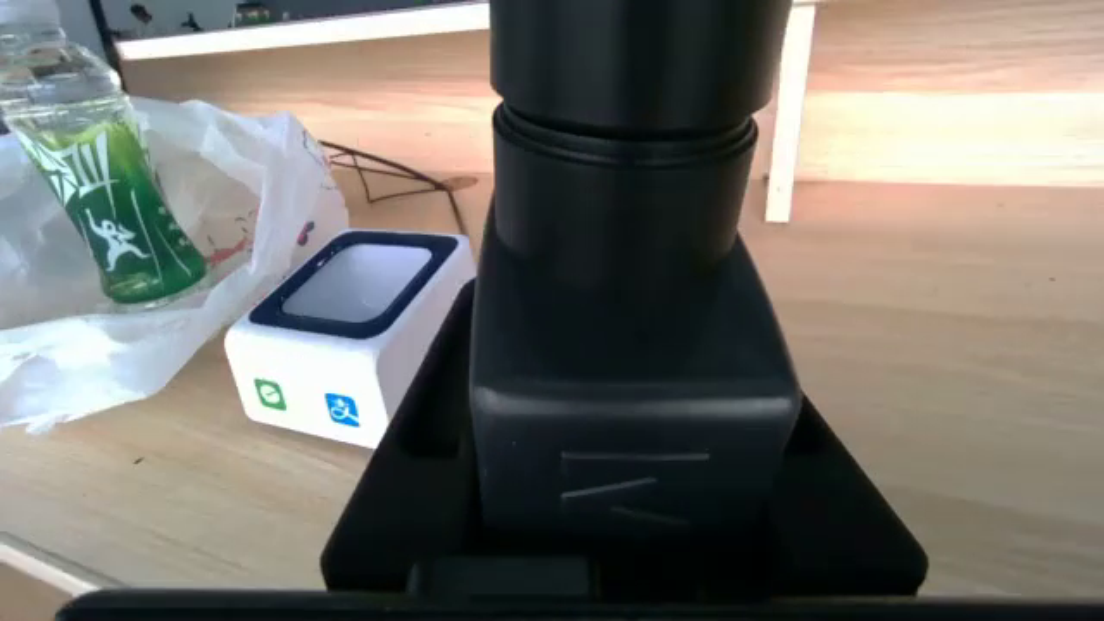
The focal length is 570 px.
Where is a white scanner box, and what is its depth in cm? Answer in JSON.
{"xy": [328, 345], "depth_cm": 26.7}
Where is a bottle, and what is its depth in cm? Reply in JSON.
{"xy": [66, 111], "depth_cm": 37.3}
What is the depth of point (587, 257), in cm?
7.2
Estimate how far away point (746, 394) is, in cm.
6.3
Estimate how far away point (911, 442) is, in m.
0.26
